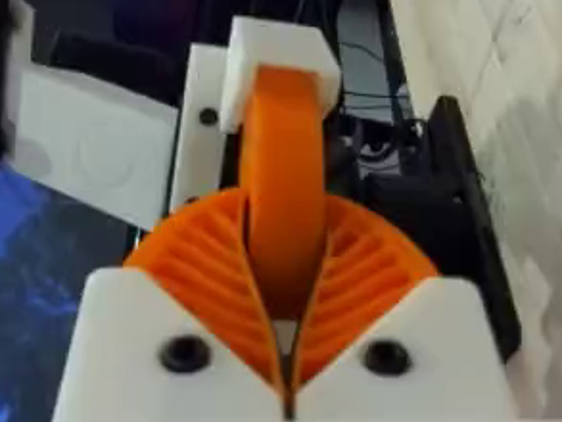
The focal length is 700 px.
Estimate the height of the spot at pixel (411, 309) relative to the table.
6.3 inches
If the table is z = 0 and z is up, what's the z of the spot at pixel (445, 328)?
6.2 inches
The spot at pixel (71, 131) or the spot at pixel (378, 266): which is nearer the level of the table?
the spot at pixel (378, 266)
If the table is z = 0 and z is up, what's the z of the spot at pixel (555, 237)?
0.0 inches
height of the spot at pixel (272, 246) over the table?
7.0 inches
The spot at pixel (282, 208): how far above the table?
7.0 inches
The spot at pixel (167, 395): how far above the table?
7.6 inches
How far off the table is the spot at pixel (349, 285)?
6.6 inches
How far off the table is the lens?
7.7 inches
